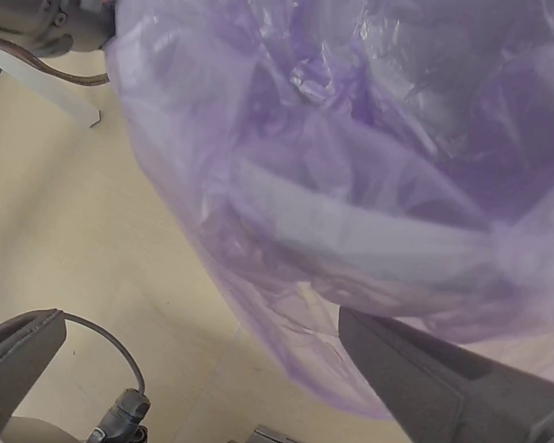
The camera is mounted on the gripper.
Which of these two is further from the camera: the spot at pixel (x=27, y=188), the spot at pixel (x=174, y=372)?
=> The spot at pixel (x=27, y=188)
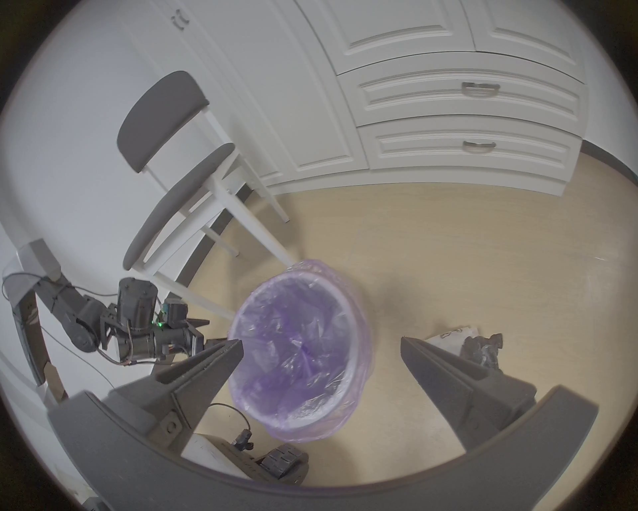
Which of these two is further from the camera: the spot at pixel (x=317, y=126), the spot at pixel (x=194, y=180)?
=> The spot at pixel (x=317, y=126)
